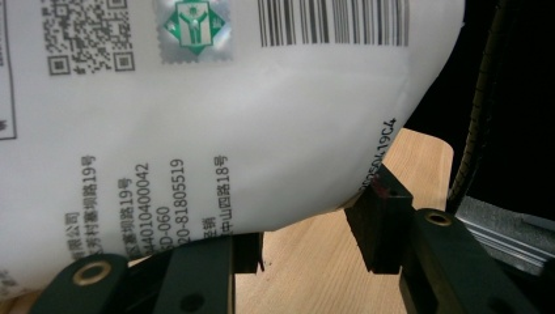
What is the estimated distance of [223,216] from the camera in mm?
64

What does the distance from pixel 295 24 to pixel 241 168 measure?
0.032 m

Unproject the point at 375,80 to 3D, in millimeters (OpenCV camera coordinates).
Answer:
(22, -17, 63)

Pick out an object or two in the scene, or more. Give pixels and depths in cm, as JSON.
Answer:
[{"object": "pouch", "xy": [196, 118], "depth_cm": 5.8}]

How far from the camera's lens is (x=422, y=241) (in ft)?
0.224

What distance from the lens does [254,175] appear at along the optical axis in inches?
2.46

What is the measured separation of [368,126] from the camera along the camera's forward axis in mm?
66

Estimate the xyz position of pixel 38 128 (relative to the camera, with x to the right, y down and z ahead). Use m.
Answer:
(-0.046, -0.005, 0.054)

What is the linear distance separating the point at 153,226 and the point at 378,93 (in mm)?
58

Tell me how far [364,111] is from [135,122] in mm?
49

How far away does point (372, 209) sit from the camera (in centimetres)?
7.9

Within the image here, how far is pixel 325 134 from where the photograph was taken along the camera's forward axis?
63mm

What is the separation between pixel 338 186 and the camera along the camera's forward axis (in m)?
0.070

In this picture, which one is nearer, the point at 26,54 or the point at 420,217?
the point at 26,54

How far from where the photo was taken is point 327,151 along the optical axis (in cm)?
6.5
